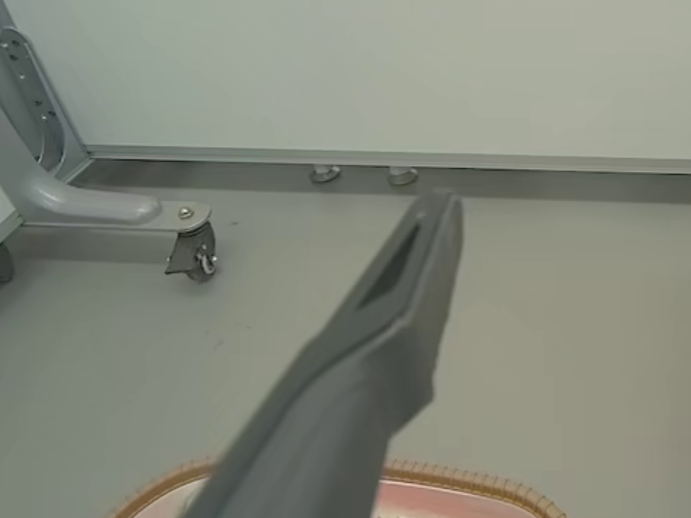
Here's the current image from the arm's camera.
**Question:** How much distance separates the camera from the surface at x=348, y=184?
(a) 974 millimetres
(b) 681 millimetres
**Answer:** (a) 974 millimetres

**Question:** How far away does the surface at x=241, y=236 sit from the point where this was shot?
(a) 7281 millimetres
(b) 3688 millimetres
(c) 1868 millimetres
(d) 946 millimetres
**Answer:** (d) 946 millimetres

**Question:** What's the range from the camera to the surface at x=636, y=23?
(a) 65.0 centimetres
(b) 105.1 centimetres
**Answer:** (a) 65.0 centimetres

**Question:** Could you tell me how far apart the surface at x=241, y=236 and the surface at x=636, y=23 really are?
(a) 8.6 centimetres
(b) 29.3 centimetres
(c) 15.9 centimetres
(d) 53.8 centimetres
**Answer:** (d) 53.8 centimetres

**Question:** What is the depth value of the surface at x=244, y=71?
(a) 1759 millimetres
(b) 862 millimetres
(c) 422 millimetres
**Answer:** (b) 862 millimetres

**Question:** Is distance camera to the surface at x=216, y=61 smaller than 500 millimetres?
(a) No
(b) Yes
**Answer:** (a) No

